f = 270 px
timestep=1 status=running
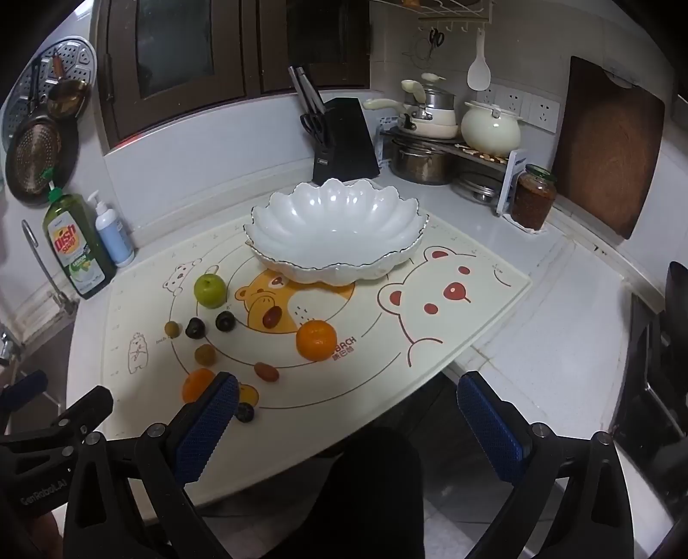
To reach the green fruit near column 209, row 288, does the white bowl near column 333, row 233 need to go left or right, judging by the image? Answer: left
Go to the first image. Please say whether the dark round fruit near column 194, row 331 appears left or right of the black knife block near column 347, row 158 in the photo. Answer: left
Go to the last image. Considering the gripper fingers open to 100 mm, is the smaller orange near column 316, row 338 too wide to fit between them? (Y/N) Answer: N
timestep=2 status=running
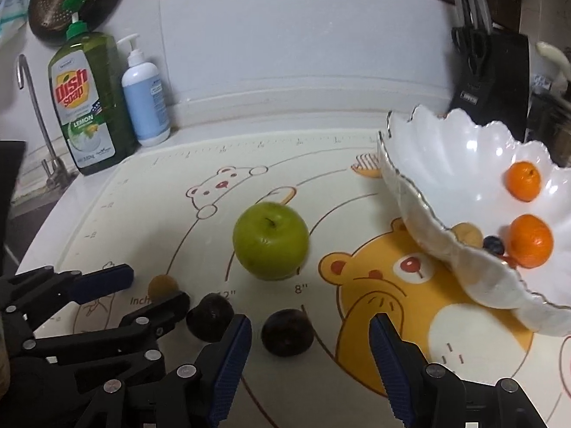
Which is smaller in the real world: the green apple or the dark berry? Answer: the dark berry
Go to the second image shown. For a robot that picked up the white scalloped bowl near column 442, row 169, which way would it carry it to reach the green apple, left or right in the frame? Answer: left
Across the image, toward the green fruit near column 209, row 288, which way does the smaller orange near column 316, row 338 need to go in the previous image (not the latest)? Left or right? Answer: left
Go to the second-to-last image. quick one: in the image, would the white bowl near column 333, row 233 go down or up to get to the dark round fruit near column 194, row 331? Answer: down
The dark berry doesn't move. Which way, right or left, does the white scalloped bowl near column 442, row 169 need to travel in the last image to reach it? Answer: left
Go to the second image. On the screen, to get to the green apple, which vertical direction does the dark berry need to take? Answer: up
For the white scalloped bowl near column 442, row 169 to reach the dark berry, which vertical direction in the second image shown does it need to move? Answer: down
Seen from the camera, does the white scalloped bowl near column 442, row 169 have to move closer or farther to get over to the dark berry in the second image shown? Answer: closer
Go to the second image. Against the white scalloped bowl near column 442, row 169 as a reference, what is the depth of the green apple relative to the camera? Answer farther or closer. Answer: closer
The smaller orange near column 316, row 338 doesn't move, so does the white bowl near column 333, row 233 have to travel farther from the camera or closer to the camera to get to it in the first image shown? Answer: closer
